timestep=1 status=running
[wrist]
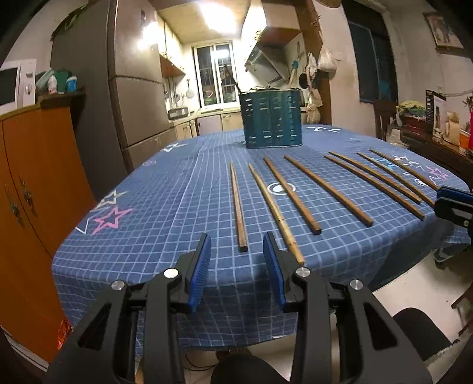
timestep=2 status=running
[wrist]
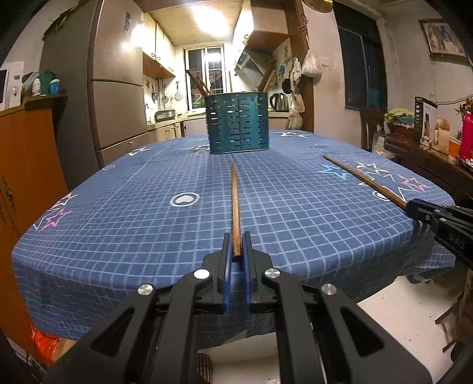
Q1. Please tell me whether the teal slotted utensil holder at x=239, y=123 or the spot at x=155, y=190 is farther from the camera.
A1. the teal slotted utensil holder at x=239, y=123

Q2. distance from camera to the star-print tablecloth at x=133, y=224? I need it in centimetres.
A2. Estimated at 16.9cm.

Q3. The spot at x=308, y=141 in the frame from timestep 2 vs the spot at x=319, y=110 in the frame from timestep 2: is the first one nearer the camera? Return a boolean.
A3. true

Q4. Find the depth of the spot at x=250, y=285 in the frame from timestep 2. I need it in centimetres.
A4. About 7.1cm from the camera.

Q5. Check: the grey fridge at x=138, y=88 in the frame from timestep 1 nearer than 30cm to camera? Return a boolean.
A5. false

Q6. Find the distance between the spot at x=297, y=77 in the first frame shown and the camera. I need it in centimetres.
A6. Its depth is about 167.7cm.

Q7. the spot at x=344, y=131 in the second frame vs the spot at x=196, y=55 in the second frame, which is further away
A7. It's the spot at x=196, y=55 in the second frame.

